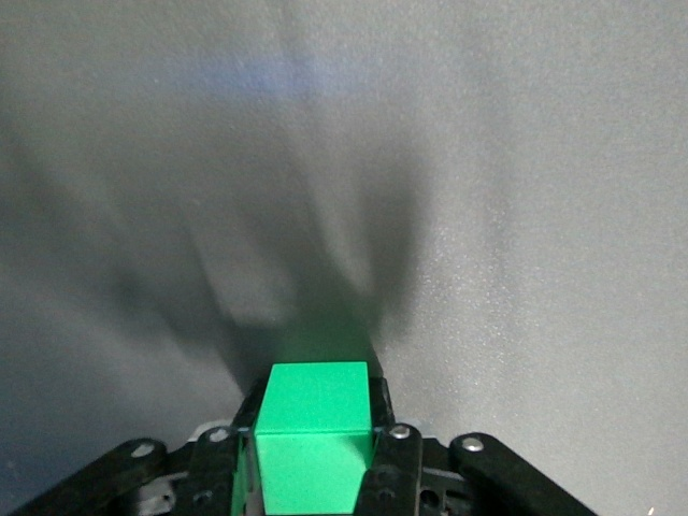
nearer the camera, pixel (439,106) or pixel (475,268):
pixel (439,106)
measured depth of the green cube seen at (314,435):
4.8 in
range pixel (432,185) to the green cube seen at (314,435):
3.3 in
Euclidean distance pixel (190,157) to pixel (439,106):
2.9 in
